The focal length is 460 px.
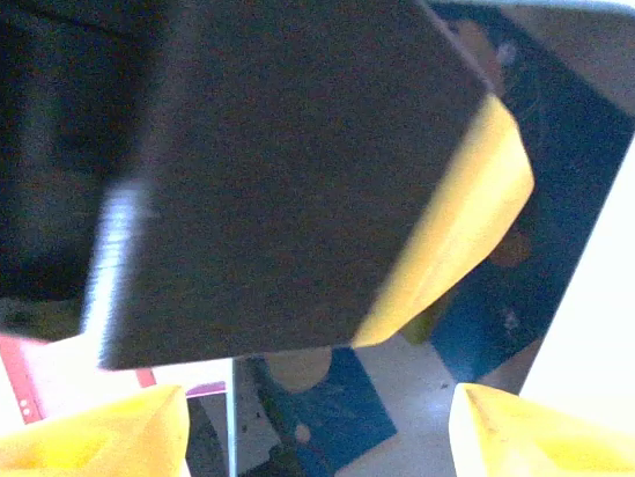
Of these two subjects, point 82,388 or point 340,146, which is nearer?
point 340,146

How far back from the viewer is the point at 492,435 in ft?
0.233

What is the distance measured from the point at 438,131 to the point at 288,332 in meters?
0.032

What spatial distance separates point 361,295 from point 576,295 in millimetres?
134

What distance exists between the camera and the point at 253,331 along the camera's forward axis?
2.37 inches

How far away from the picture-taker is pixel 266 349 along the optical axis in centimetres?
6.3

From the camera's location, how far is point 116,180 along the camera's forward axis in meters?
0.049

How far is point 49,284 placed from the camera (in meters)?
0.060

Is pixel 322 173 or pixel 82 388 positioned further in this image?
pixel 82 388

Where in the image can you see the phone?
[547, 141]

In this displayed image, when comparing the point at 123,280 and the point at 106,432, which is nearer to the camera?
the point at 123,280

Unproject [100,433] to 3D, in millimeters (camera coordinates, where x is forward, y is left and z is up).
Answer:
(72, 35, -31)

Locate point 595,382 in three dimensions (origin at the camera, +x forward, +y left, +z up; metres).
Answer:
(0.165, -0.102, -0.053)

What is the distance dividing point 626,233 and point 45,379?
25.9 cm

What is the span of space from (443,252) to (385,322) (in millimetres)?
13

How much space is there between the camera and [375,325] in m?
0.067

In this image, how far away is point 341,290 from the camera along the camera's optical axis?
0.061m

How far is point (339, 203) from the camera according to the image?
5.3 cm
